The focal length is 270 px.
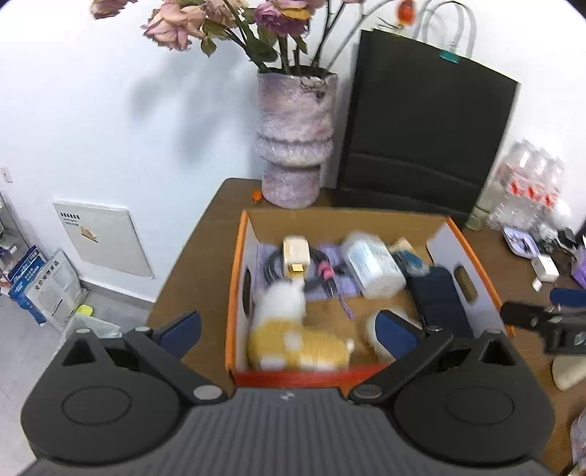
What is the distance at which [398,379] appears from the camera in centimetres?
6.4

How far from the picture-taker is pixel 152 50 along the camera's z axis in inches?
16.08

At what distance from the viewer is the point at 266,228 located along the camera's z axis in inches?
15.65

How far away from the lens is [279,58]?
0.326 meters

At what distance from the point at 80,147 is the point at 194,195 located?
1.332 ft

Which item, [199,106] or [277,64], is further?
[199,106]

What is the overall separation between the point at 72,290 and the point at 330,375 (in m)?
1.406

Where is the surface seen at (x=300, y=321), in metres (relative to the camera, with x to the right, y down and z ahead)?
(0.012, 0.082, 0.285)

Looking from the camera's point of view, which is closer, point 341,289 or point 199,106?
point 341,289

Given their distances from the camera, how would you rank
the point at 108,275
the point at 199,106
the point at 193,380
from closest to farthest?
1. the point at 193,380
2. the point at 199,106
3. the point at 108,275

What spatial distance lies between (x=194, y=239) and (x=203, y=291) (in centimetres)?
11.0

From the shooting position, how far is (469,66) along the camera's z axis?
275 millimetres

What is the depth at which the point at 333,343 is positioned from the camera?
26.1cm

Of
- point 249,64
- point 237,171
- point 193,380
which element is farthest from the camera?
point 237,171

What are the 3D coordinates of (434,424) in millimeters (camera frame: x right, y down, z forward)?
(31, 39, 43)

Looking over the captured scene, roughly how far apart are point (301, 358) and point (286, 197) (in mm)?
309

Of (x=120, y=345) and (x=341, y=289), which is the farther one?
(x=341, y=289)

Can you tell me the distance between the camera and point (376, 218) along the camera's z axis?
1.299 ft

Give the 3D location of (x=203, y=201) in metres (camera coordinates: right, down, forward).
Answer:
(-0.220, -0.110, 0.668)

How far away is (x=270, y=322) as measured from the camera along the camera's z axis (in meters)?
0.269

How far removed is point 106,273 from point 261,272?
1017 millimetres

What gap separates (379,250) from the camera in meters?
0.361

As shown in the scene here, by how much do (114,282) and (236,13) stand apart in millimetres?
1194
